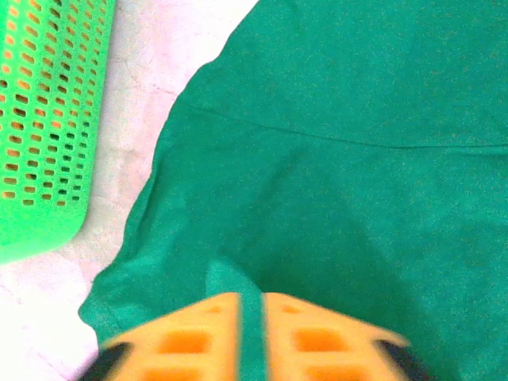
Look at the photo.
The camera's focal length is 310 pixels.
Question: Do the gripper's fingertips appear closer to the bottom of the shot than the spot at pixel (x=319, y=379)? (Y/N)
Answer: N

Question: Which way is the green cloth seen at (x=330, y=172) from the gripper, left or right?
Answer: right

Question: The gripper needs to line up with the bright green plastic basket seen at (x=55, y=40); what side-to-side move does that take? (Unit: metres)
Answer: 0.113 metres left

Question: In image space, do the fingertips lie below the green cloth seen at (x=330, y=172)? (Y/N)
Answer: Y

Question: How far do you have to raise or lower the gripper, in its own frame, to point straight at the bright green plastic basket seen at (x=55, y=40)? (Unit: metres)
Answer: 0.073 metres up

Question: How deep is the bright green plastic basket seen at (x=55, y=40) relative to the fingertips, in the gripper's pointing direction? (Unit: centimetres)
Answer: about 13.1 centimetres

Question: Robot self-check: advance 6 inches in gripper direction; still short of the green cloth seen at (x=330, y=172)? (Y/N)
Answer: N

